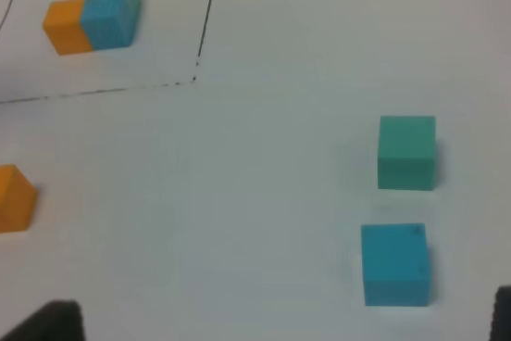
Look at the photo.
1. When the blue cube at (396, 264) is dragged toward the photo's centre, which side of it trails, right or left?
Right
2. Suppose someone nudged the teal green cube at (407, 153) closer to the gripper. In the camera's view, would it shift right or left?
Left
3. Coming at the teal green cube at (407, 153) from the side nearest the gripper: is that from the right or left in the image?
Left
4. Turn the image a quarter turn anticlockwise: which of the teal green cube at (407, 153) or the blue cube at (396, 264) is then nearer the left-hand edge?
The teal green cube
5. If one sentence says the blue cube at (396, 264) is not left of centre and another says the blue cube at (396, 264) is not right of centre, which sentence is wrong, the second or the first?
The second
